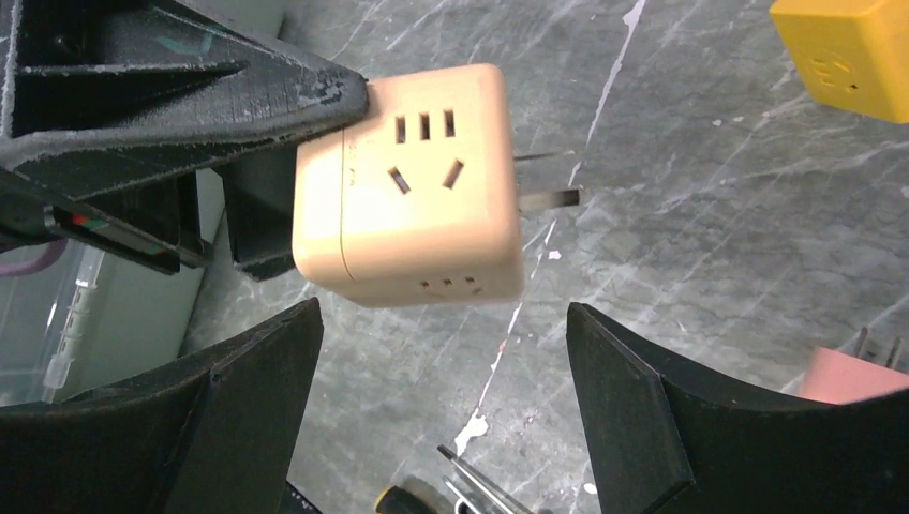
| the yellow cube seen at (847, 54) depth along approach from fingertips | 0.110 m |
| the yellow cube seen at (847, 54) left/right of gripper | right |
